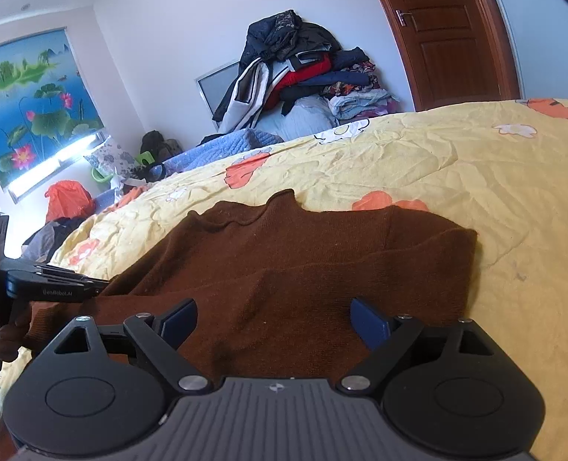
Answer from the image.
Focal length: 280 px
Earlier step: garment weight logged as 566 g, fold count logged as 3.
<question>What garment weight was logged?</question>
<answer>566 g</answer>
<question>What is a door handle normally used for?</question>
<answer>Opening and closing a door.</answer>
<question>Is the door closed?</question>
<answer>Yes, the brown door is closed.</answer>
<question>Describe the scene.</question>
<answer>A brown piece of fabric lies on a bed with a yellow flowered cover, with black gripper parts in the foreground. Behind the bed is a tall pile of clothes, with a brown door to the right. A picture of pink flowers and green leaves hangs on the left wall.</answer>
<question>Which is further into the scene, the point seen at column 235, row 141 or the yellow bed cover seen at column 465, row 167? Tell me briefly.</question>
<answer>The point seen at column 235, row 141 sits farther back.</answer>
